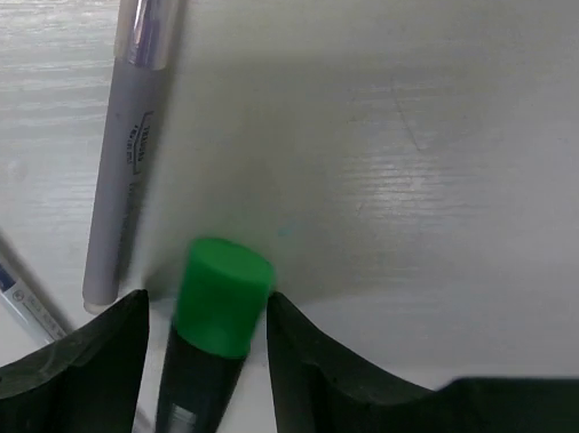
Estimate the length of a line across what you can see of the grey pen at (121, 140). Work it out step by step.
Actual span: about 1.4 cm
Endpoints: (103, 137), (155, 146)
Span in the image = sqrt((155 - 103)^2 + (146 - 137)^2) = 53 px
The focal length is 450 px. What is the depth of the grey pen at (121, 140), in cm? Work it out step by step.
Distance from the camera = focal length * actual span / span in the image = 450 * 1.4 / 53 = 11.9 cm
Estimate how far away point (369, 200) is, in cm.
12.6
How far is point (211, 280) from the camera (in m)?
0.13
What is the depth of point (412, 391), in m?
0.07
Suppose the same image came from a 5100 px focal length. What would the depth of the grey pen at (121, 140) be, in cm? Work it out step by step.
Distance from the camera = focal length * actual span / span in the image = 5100 * 1.4 / 53 = 134.7 cm
